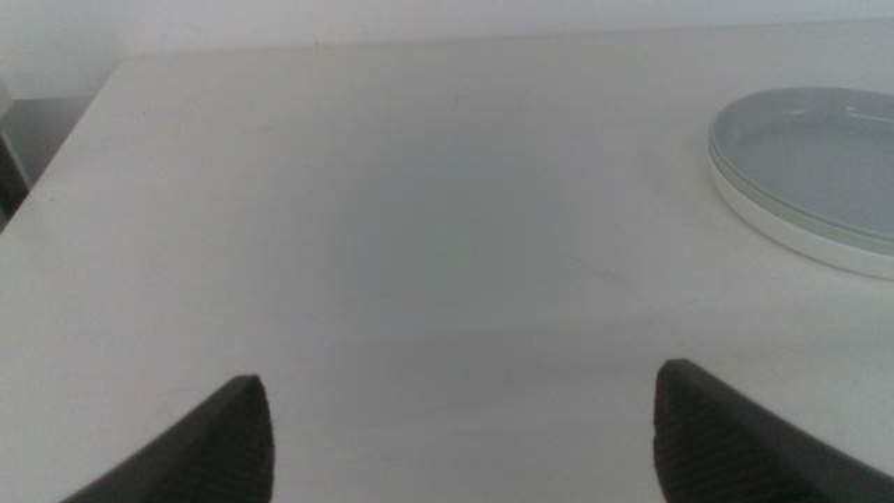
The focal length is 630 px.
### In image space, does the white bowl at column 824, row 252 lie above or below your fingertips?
above

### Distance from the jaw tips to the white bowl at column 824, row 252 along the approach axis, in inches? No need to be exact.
9 in

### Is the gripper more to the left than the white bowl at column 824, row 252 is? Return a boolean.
true

